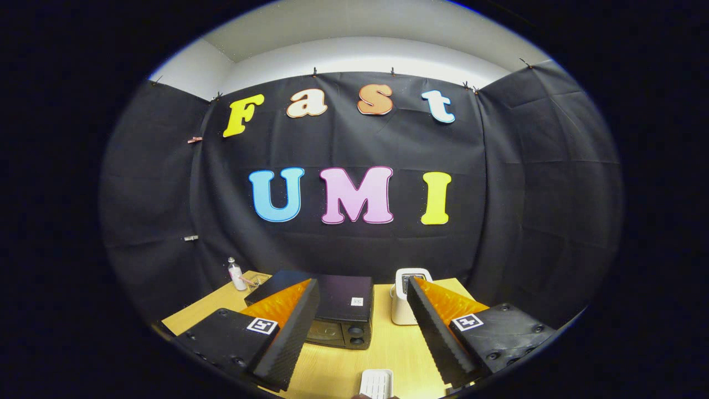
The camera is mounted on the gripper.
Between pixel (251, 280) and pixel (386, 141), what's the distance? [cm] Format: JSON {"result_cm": 109.0}
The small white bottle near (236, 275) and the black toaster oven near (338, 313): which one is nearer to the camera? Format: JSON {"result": "black toaster oven"}
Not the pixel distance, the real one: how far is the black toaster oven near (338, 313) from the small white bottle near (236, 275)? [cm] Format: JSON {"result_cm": 56.5}
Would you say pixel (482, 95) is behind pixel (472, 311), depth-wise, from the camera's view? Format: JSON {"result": true}
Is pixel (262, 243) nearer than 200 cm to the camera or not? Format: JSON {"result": true}
